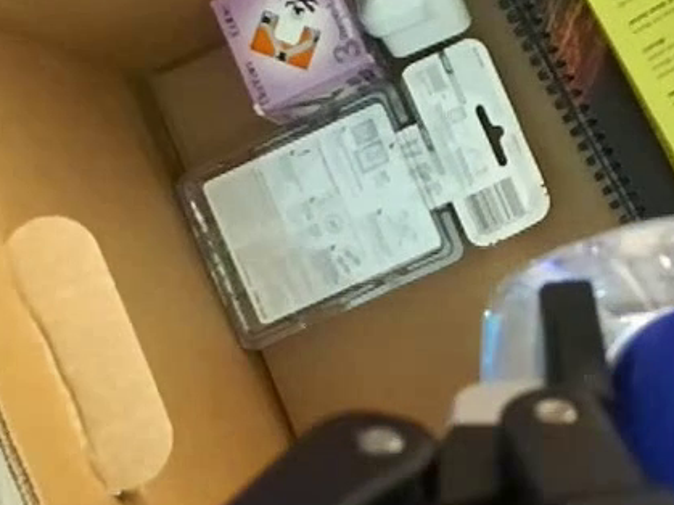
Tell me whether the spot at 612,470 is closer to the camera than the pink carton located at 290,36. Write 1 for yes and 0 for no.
1
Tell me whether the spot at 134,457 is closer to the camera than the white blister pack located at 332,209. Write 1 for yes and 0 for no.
1
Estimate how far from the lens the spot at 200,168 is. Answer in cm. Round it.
63
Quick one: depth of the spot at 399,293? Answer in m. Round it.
0.61
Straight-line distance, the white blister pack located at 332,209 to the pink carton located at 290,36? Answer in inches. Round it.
4
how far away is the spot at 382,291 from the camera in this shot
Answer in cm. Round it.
60
